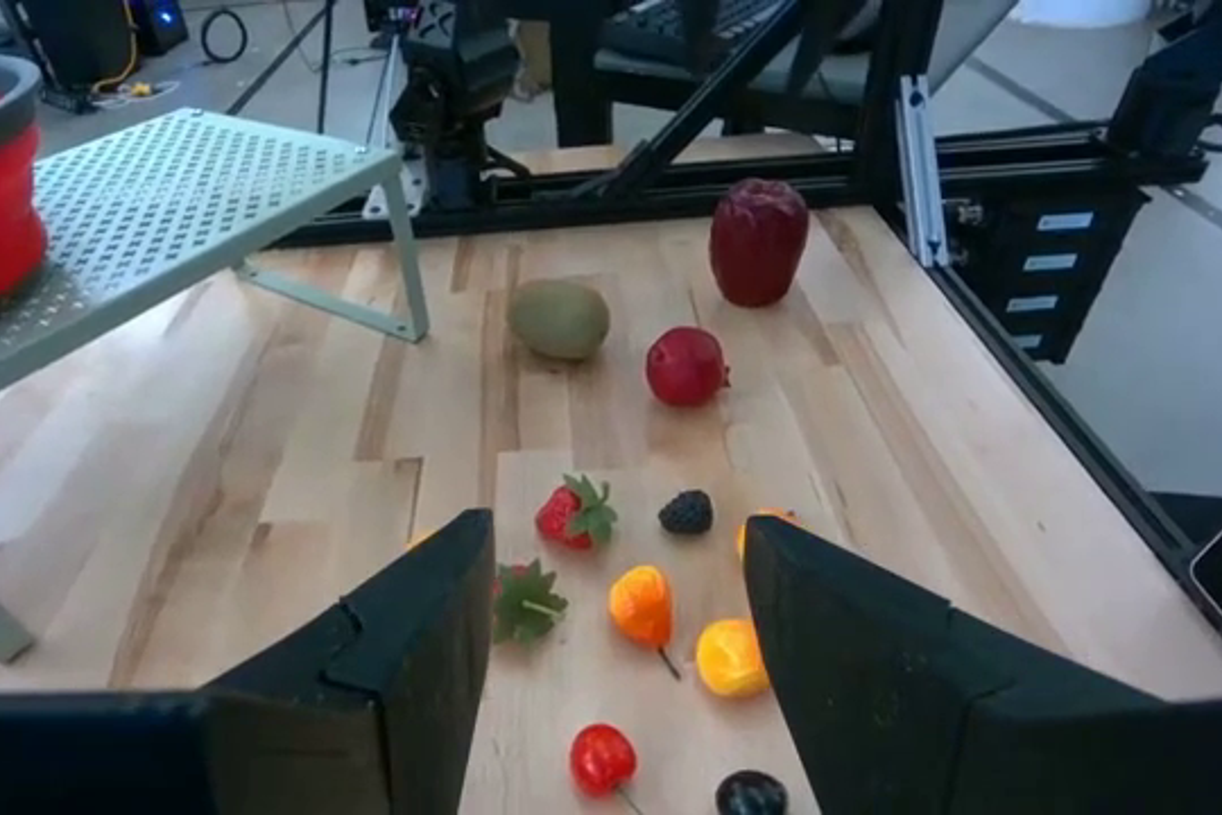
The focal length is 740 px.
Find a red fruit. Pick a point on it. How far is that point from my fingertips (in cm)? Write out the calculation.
Where the fingertips would meet: at (622, 542), depth ≈ 11.0 cm
Red fruit: at (761, 216), depth ≈ 48.2 cm
Forward = object depth - fingertip depth = 48.2 - 11.0 = 37.2 cm
Right of the fingertips ≈ 12.6 cm
Down from the fingertips ≈ -14.9 cm
Straight-line distance = √(forward² + right² + down²) = √(37.2² + 12.6² + (-14.9)²) = 42.0 cm
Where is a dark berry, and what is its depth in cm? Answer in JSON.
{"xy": [686, 519], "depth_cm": 36.5}
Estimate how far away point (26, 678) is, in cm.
33.6
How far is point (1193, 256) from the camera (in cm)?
173.8
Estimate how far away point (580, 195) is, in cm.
63.4
